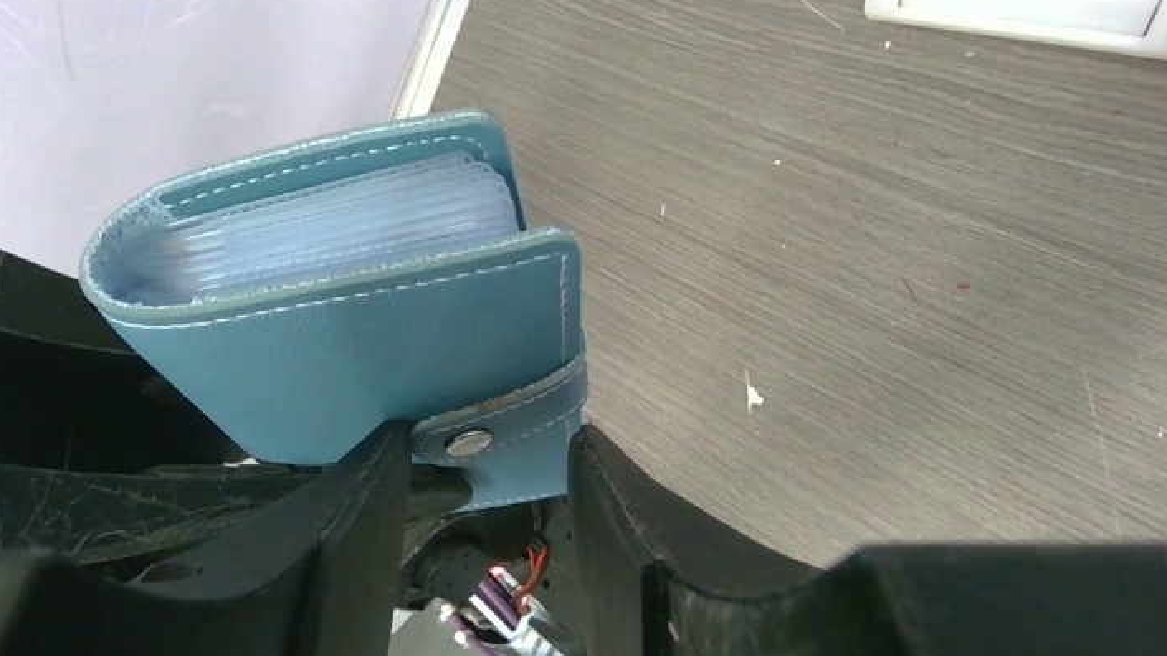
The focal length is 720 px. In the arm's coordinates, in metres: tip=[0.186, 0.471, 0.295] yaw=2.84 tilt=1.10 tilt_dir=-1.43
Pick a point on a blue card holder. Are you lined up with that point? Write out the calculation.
Blue card holder: pixel (392, 324)
Spot straight below the gripper: (842, 416)
Gap right in the picture ≈ 0.012 m, after correcting for the viewing angle (in raw pixels, the point is left of the landing spot)
Gap up in the picture ≈ 0.021 m
Picture right, in the arm's axes = (cos(yaw), sin(yaw)) = (cos(2.84), sin(2.84)) = (-0.955, 0.297)
Picture up, in the arm's axes = (-sin(yaw), cos(yaw)) = (-0.297, -0.955)
Move = gap right × picture right + gap up × picture up = 0.012 × (-0.955, 0.297) + 0.021 × (-0.297, -0.955) = (-0.018, -0.016) m
Target = tip + move = (0.186, 0.471) + (-0.018, -0.016) = (0.168, 0.455) m
Distance to move = √((-0.018)² + (-0.016)²) = 0.024 m
Lined up (within 0.02 m)? 0.024 ≥ 0.02, so no
